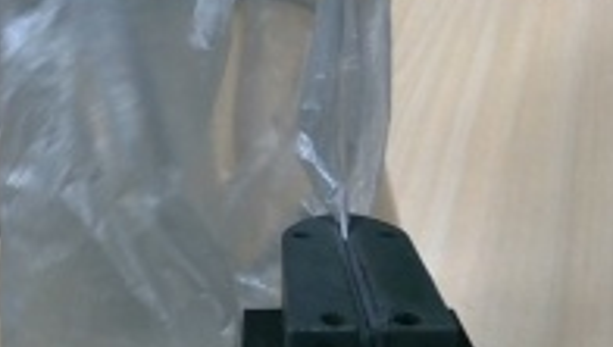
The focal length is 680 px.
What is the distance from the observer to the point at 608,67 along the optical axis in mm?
392

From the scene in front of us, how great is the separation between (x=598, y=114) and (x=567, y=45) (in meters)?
0.069

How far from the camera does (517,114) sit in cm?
38.8

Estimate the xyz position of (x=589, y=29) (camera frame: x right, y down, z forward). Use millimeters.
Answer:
(171, -86, 423)

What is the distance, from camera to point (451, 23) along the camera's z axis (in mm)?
478

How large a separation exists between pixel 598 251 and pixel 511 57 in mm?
164

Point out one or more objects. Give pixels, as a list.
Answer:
- film (173, 135)

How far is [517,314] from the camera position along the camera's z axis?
0.292 meters

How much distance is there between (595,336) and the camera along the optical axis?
27.2 centimetres

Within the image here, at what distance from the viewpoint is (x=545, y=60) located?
0.414 metres

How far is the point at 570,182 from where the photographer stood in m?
0.337

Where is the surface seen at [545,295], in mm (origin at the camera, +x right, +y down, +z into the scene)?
(104, 53, 295)

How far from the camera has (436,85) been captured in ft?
1.417
